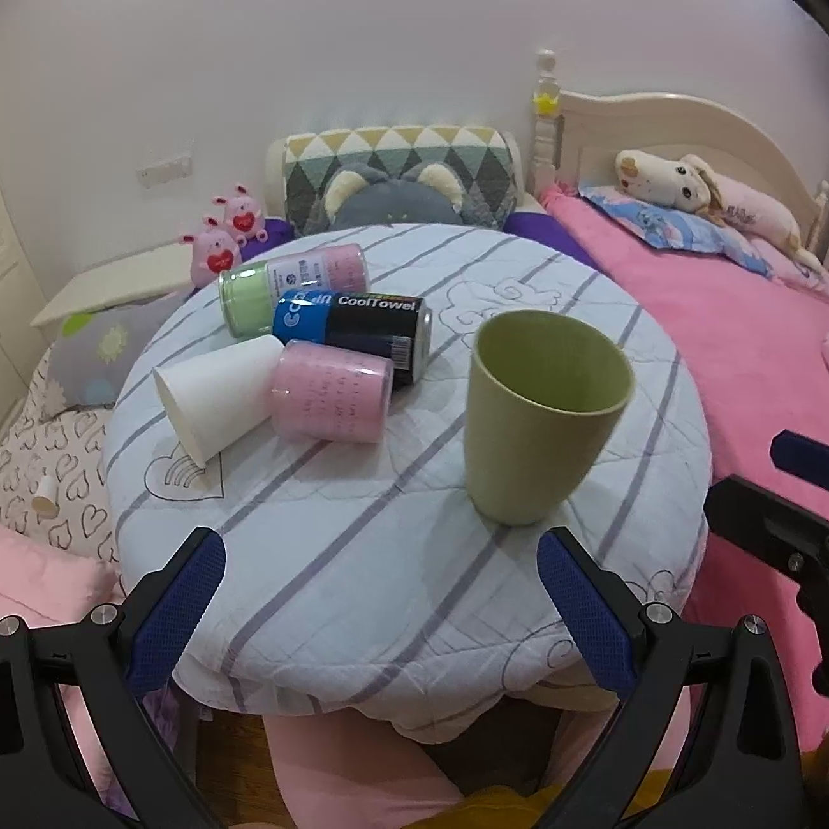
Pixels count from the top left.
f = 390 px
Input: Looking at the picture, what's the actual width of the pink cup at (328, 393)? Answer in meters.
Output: 0.069m
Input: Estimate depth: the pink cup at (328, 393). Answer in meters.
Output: 0.226m
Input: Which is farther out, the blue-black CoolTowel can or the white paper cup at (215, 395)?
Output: The blue-black CoolTowel can
